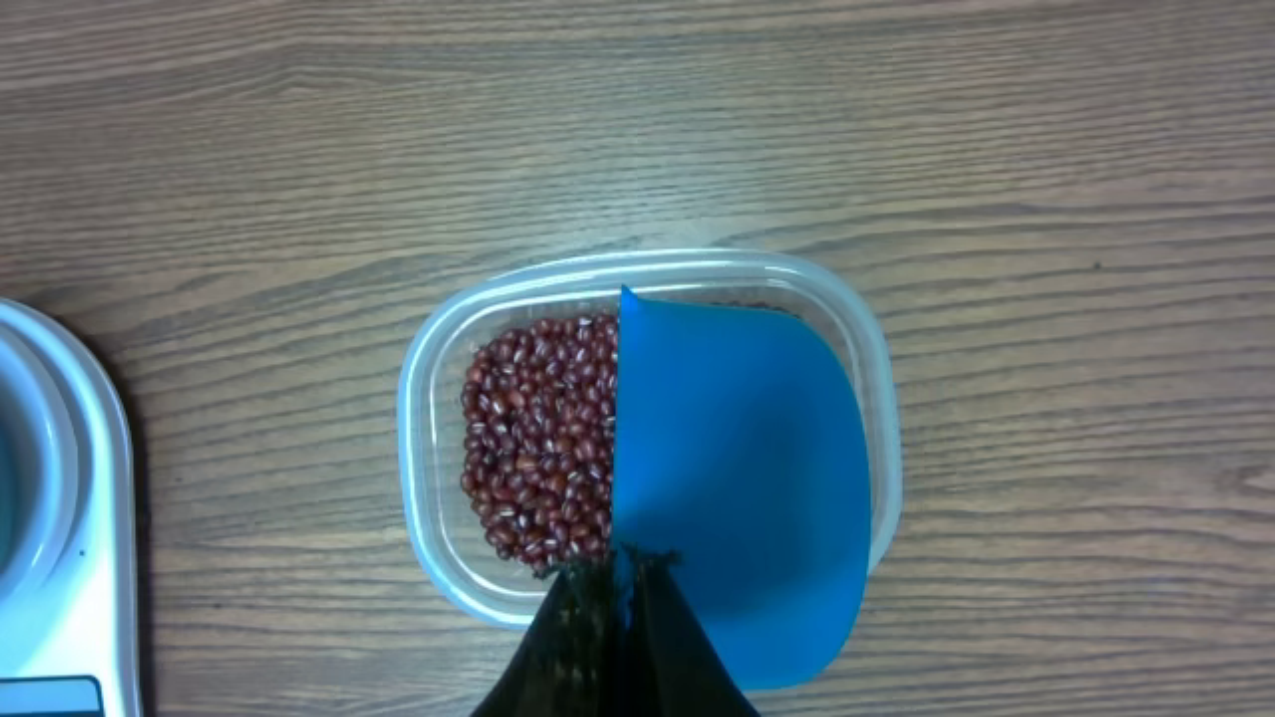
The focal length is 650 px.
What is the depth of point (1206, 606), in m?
0.265
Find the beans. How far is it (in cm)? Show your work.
Position in the image: (538, 449)
Edge pixels: (539, 319), (539, 572)
Size in the image = 572 - 319 = 253 px
Actual size ≈ 8.7 cm
Depth = focal length × actual size / size in the image = 650 × 8.7 / 253 = 22.4 cm
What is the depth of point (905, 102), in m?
0.278
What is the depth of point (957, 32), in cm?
27.8
